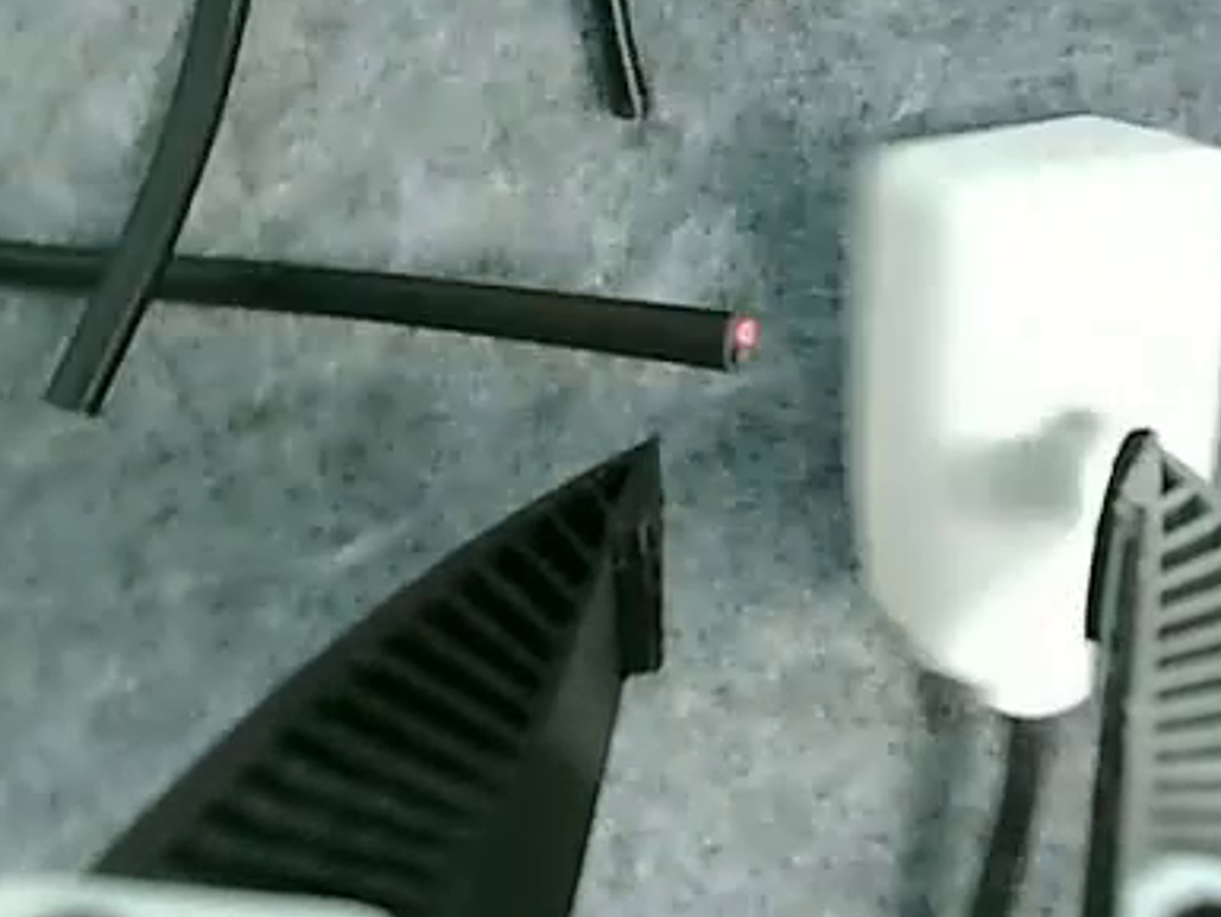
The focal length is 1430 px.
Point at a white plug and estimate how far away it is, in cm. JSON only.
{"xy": [1041, 271], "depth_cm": 13.8}
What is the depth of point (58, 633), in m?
0.169
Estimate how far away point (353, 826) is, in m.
0.085
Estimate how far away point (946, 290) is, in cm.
13.9
